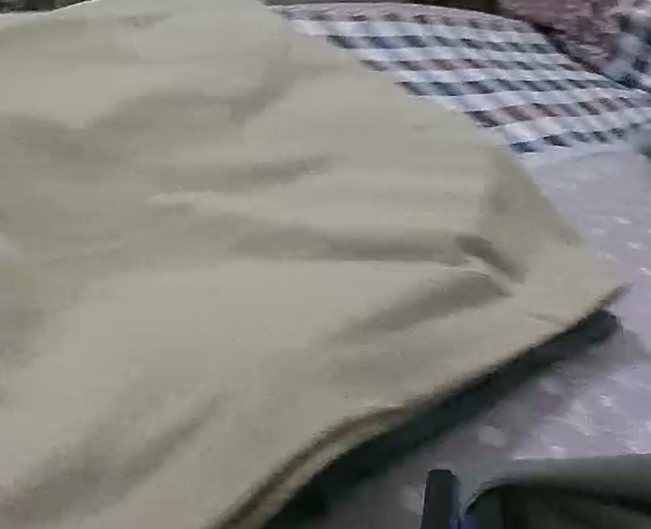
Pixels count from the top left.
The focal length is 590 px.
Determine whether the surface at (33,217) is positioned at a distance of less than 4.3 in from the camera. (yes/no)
No.

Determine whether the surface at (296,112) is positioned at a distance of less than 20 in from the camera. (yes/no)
Yes.

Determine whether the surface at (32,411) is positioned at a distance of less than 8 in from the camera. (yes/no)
Yes.

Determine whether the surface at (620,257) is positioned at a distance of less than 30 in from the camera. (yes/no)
Yes.

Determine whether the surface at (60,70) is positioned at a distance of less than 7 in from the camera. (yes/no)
No.

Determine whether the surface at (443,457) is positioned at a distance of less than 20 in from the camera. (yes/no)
Yes.

